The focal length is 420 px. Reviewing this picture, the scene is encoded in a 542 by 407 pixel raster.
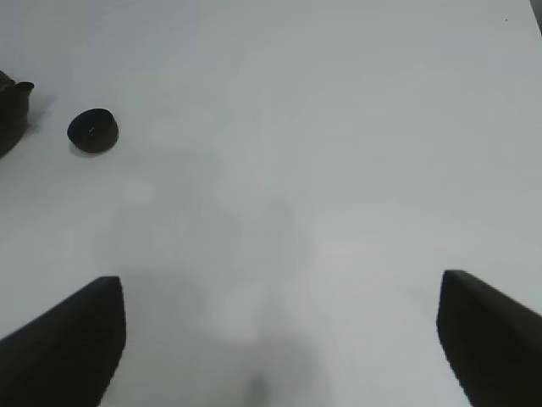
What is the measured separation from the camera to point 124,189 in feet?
1.343

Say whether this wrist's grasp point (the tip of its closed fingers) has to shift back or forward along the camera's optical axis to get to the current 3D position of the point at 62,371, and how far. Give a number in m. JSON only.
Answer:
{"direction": "back", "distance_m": 0.032}

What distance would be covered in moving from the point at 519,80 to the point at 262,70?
275 mm

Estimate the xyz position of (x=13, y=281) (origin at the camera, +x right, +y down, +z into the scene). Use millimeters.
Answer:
(-219, 79, 365)

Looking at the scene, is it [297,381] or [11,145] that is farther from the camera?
[11,145]

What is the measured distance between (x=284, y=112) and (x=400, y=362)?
0.860 feet

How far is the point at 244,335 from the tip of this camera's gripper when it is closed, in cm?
22.5

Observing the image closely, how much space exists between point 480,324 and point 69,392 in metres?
0.092

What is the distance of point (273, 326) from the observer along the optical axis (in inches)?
13.06

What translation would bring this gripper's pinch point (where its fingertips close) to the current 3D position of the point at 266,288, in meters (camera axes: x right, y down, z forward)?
(-0.004, 0.051, 0.227)

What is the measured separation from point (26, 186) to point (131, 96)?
0.143m

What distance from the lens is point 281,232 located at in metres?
0.374

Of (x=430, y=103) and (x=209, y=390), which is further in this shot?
(x=430, y=103)

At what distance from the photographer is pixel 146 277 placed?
0.359m

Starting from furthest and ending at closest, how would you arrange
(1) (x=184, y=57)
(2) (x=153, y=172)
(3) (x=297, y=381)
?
1. (1) (x=184, y=57)
2. (2) (x=153, y=172)
3. (3) (x=297, y=381)

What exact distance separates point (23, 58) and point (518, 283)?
0.580 meters

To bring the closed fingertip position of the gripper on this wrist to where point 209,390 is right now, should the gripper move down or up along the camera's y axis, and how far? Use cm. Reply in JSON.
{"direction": "down", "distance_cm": 11.5}

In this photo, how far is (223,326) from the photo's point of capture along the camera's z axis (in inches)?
13.15

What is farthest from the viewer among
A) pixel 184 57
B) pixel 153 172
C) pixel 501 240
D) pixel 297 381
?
pixel 184 57

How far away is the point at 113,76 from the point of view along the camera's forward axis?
1.624 feet

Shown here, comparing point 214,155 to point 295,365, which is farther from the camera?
point 214,155

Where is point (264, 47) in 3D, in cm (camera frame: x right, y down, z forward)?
(-0.8, -16.8, 50.6)

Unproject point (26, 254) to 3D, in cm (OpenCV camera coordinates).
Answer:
(-21.6, 5.8, 37.8)

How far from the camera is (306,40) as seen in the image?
510mm

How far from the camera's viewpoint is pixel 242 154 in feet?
1.388

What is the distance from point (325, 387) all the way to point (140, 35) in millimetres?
452

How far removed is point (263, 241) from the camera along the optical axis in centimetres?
37.1
